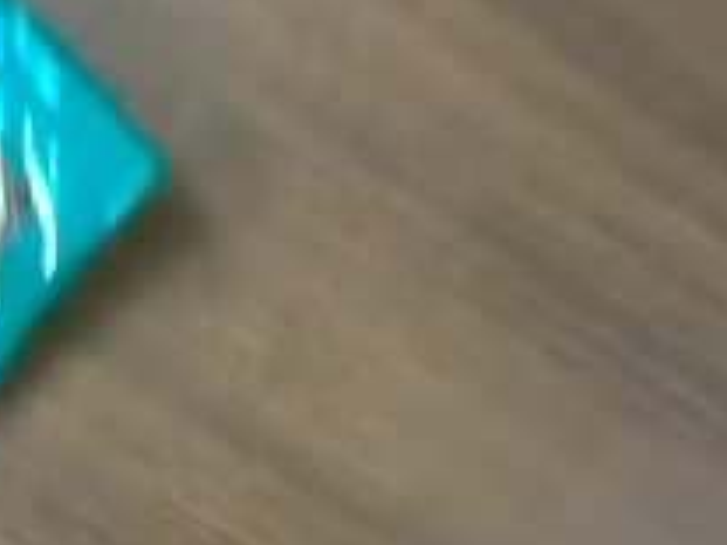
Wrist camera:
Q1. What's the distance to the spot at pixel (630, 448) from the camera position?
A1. around 23.9 cm

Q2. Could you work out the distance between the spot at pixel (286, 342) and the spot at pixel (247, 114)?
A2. around 4.6 cm

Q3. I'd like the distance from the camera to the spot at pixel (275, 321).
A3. around 22.7 cm

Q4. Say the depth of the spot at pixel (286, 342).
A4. around 22.7 cm

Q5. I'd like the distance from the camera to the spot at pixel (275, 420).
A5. around 22.6 cm

